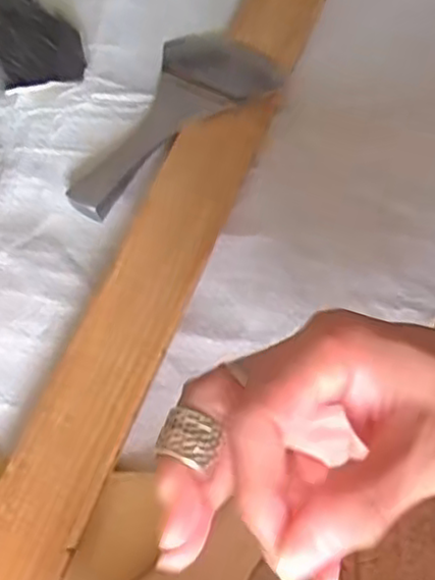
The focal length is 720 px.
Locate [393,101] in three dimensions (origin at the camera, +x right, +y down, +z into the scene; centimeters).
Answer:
(10.1, -10.8, 43.0)

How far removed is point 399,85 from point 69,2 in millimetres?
208

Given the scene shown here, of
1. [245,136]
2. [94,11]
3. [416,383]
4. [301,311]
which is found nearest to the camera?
[416,383]

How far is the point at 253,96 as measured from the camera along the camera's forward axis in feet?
1.372

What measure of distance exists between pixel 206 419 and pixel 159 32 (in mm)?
294

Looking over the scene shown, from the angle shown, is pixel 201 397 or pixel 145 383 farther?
pixel 145 383

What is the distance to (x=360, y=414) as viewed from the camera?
0.789ft

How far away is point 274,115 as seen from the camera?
16.56 inches

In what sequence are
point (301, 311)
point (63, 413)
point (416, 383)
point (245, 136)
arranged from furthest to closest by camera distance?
point (245, 136)
point (301, 311)
point (63, 413)
point (416, 383)

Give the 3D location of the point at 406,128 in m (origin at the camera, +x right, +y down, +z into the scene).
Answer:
(0.107, -0.091, 0.423)

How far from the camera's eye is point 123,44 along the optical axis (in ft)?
1.474

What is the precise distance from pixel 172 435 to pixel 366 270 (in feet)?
0.583

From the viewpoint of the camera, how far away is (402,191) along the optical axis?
405 millimetres

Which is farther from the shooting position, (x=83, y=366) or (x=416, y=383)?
(x=83, y=366)

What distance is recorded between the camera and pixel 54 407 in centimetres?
33.8

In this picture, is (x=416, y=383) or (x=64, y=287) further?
(x=64, y=287)

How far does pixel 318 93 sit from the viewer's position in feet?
1.403

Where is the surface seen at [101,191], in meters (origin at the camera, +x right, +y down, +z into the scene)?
(-0.066, -0.056, 0.409)

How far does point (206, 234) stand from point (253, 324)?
53 millimetres

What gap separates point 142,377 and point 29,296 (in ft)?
0.261

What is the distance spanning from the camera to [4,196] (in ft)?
1.331

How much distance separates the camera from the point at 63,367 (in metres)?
0.349

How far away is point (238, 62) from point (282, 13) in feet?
0.169
